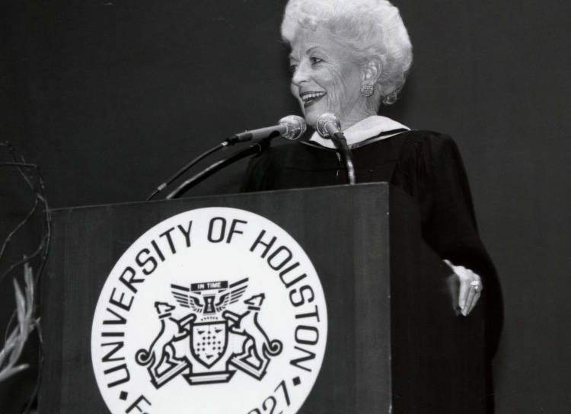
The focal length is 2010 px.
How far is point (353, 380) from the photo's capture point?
9.91 feet

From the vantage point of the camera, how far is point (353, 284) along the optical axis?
3.09 m

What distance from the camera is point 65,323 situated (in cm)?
346

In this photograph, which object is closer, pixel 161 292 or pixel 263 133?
pixel 161 292

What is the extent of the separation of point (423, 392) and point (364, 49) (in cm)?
180

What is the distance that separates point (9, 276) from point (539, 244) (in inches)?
70.7

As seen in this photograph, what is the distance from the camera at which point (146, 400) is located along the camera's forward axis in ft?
10.5

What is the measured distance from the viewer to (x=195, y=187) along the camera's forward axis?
263 inches

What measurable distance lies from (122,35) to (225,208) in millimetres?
3677

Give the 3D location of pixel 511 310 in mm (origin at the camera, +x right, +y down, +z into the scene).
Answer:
(642, 295, 5711)

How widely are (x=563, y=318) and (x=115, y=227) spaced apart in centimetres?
242

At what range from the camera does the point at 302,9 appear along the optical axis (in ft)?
16.4

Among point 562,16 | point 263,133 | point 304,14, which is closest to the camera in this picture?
point 263,133

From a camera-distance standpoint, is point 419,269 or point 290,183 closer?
point 419,269

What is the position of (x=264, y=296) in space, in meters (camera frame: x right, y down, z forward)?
(-0.03, 0.14, 3.15)

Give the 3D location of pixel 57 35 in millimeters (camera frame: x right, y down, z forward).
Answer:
(-789, -594, 6969)

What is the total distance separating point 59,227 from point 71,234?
0.15ft

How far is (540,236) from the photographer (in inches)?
226

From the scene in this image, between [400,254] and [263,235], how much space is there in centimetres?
22

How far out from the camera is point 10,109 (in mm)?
6797

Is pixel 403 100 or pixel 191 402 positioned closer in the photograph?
pixel 191 402

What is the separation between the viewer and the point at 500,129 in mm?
5949

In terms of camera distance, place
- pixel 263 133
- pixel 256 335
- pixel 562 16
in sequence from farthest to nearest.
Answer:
pixel 562 16 → pixel 263 133 → pixel 256 335
